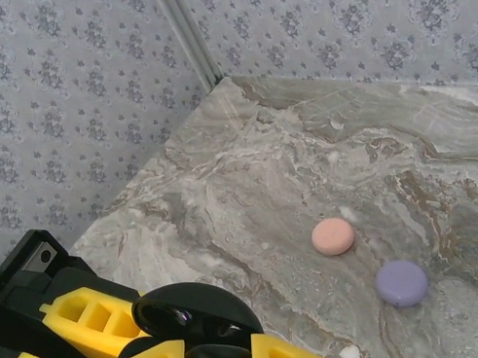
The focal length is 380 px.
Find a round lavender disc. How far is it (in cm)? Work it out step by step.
Position in the image: (401, 279)
Edge pixels: (402, 261), (402, 305)
Size in the image = 305 - 261 = 44 px
True size ≈ 4.7 cm
Distance from the camera = focal length · true size / size in the image = 380 · 4.7 / 44 = 40.6 cm
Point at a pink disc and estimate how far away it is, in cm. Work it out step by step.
Position in the image: (334, 233)
Edge pixels: (312, 236), (353, 236)
Size in the image = 353 - 312 = 41 px
True size ≈ 4.9 cm
Distance from the camera = focal length · true size / size in the image = 380 · 4.9 / 41 = 45.4 cm
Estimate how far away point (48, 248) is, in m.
0.189
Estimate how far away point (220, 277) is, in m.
0.514
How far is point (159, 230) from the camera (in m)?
0.633
